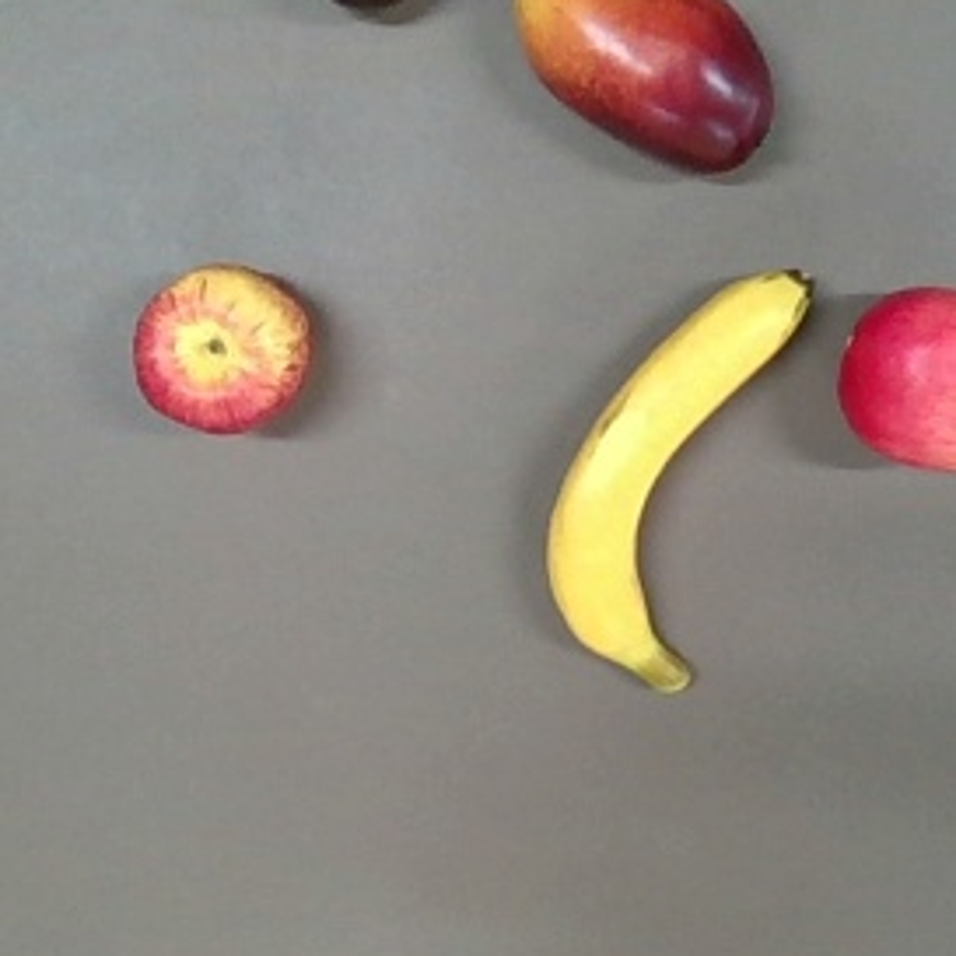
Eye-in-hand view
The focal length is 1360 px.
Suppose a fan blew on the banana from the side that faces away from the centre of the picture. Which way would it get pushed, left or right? left
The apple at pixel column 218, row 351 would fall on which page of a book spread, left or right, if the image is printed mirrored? right
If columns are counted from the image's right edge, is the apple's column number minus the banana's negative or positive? positive
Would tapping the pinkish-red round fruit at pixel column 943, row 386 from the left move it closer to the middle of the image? no
